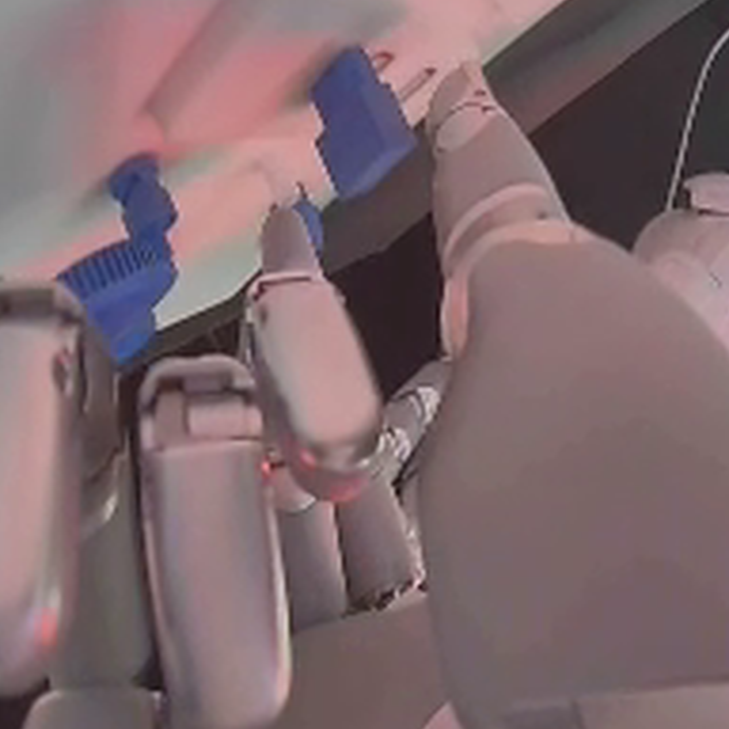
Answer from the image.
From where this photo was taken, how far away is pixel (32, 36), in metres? 0.066 metres
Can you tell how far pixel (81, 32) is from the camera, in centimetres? 7.3 centimetres
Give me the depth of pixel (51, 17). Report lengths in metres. 0.065 metres
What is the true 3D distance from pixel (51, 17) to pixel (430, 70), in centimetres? 13.5 centimetres
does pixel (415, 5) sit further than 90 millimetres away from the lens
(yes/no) Yes
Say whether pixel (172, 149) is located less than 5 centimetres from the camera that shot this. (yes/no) No
